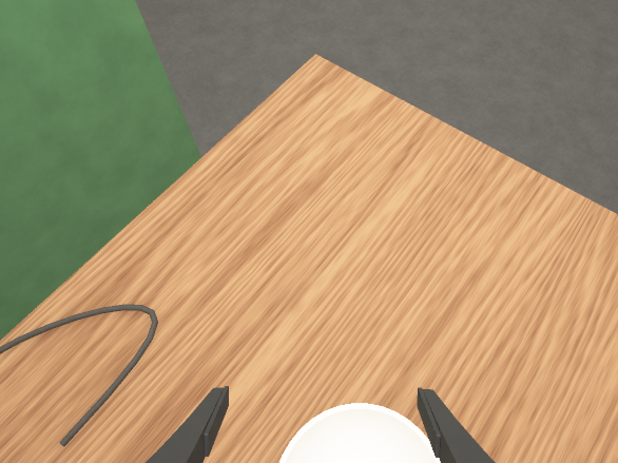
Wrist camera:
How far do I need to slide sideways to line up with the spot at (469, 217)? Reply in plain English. About 11.5 cm to the right, I think.
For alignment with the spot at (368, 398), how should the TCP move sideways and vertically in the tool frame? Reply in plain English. Translate 2.8 cm to the right and 9.5 cm down.
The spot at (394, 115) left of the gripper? no
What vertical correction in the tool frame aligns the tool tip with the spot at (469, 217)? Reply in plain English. Go 1.6 cm up.
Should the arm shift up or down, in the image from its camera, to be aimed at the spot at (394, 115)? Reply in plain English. That's a move up.
